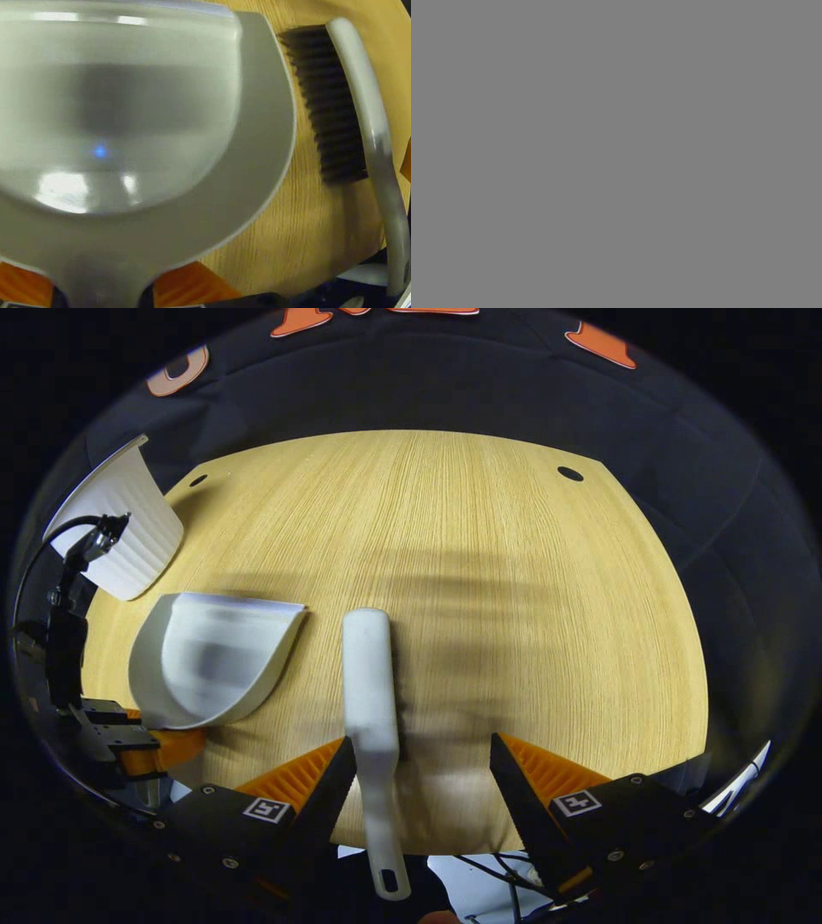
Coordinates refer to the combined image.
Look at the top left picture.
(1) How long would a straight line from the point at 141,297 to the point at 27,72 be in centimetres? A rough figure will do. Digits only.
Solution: 12
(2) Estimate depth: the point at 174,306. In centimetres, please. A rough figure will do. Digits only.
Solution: 8
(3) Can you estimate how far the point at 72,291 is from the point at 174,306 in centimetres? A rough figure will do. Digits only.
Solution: 4
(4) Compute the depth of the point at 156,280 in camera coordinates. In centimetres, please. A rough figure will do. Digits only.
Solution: 10
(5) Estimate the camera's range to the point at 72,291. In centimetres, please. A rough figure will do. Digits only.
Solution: 9
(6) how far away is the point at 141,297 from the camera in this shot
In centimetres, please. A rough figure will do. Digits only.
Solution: 9
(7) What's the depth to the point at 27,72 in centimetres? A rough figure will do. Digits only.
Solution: 10
